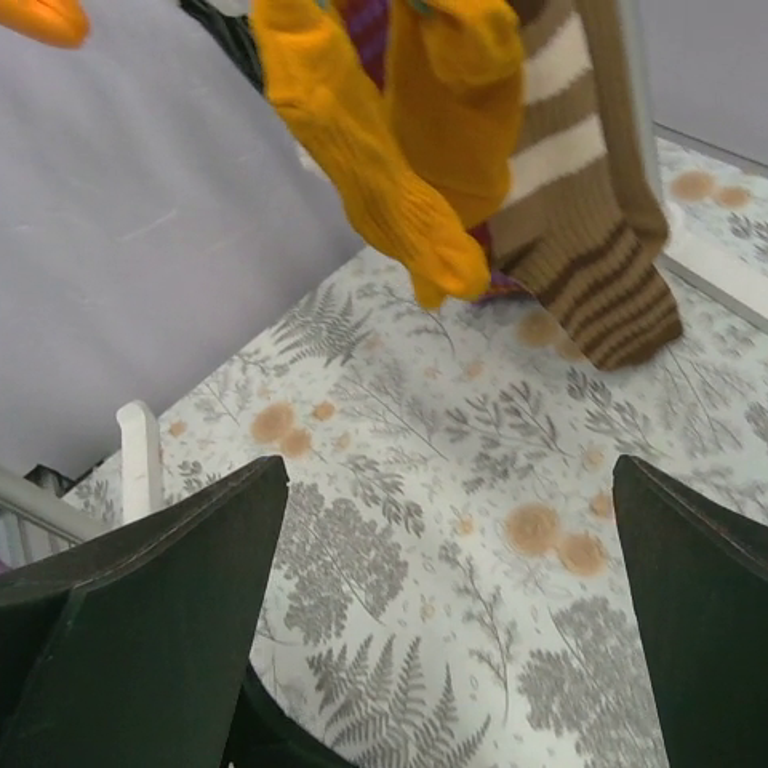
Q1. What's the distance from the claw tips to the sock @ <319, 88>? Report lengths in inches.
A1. 4

